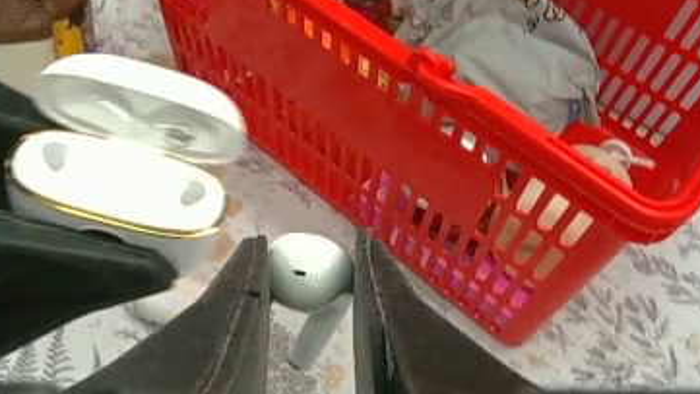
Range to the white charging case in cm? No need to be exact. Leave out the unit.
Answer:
19
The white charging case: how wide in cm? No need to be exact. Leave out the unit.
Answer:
4
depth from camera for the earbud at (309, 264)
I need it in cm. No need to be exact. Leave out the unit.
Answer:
15
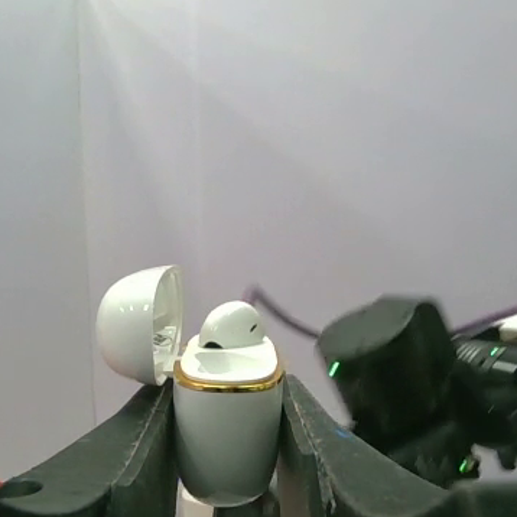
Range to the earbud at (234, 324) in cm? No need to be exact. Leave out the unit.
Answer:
13
